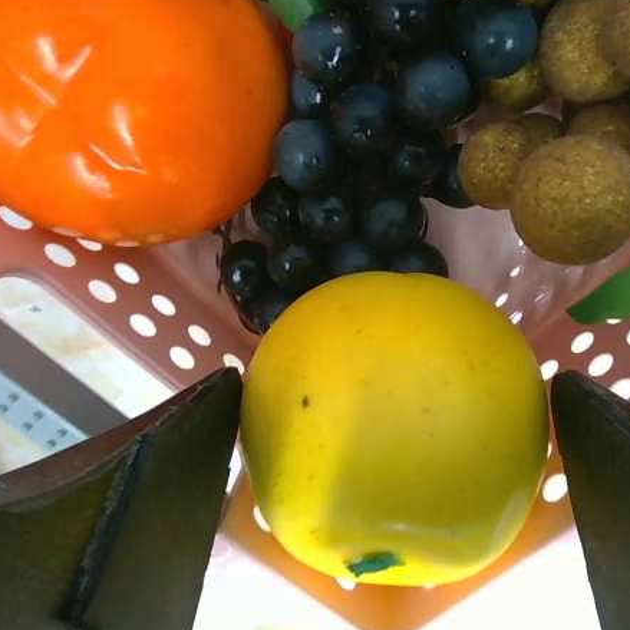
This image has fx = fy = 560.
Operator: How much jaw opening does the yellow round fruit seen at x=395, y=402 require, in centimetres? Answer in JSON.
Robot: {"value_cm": 6.9}
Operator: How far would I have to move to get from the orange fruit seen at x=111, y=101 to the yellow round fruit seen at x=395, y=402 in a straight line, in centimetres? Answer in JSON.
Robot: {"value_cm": 8.8}
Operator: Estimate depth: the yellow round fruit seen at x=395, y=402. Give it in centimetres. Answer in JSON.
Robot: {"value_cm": 11.1}
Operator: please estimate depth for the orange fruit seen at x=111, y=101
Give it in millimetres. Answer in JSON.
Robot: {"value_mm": 118}
